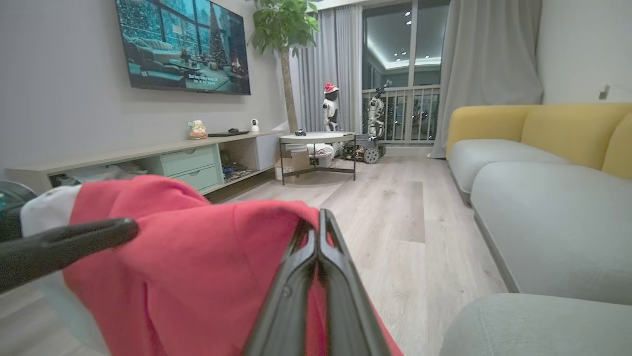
**How far away does point (461, 215) sit from the point where this was shot?**
157 cm

**How far away does point (572, 270) sit from the point where this was shot?**
55 cm

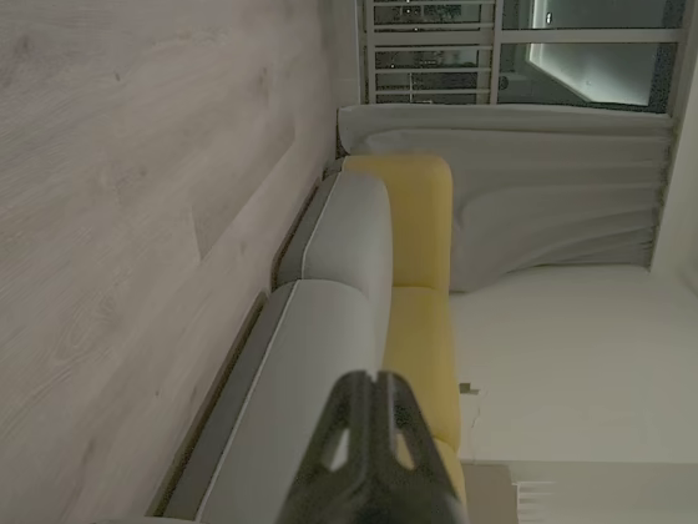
**How far away does point (446, 174) sit from the point where this was shot?**
313 cm

**How far away does point (439, 21) sit from the point where this was shot?**
383 cm

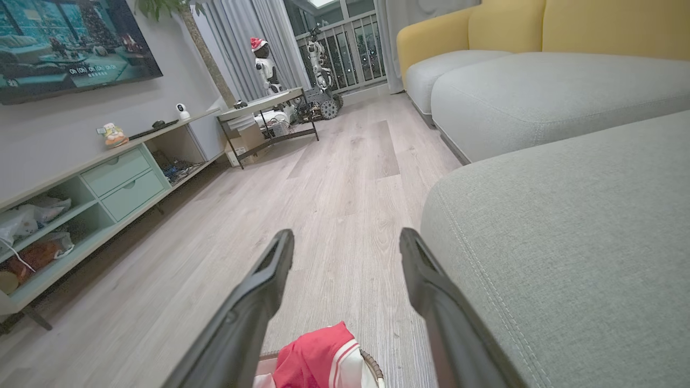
**How far away does point (270, 190) sit from the point where this was shot?**
170 cm

**How far away does point (108, 98) sit from the point where this was shot?**
185 cm

